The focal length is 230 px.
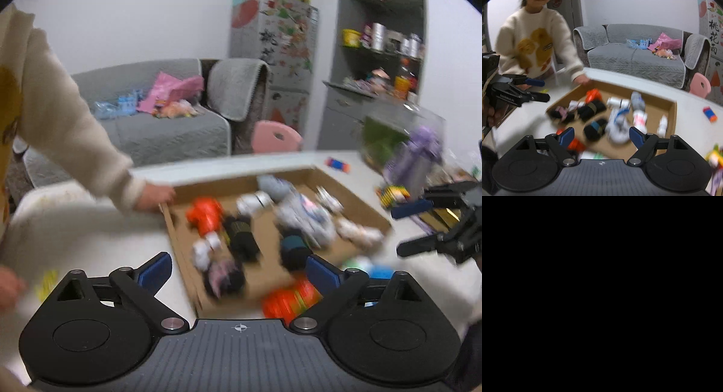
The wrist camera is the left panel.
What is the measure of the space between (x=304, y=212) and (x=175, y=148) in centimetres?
91.7

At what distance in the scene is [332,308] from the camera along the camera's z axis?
67 millimetres

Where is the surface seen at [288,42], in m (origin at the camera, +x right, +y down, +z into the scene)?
(0.323, -1.066, 1.154)

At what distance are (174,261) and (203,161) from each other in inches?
12.47

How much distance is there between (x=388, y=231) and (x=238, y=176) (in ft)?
0.91

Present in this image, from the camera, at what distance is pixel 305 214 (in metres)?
0.31

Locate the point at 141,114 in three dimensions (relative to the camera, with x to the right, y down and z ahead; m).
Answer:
(-0.574, -0.538, 1.158)

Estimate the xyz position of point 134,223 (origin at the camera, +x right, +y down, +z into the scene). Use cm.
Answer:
(-17.1, 2.8, 33.9)

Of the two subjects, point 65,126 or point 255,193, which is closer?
point 65,126

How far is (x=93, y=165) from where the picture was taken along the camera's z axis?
0.25 m

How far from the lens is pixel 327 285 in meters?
0.11

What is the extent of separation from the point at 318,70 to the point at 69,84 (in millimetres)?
1579

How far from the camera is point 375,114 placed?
21.61 inches

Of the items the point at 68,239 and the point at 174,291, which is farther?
the point at 68,239

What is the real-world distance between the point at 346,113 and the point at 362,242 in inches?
47.50

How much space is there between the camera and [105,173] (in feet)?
0.86

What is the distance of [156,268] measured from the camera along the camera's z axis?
11.7 cm

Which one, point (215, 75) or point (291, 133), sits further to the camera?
point (215, 75)

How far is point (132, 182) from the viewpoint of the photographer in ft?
0.95

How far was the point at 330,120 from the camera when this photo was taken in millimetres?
1355

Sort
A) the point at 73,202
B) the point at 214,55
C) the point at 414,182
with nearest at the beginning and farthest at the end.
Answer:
the point at 73,202, the point at 414,182, the point at 214,55

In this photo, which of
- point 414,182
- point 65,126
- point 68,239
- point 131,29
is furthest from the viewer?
point 131,29

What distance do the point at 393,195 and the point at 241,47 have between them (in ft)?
4.74
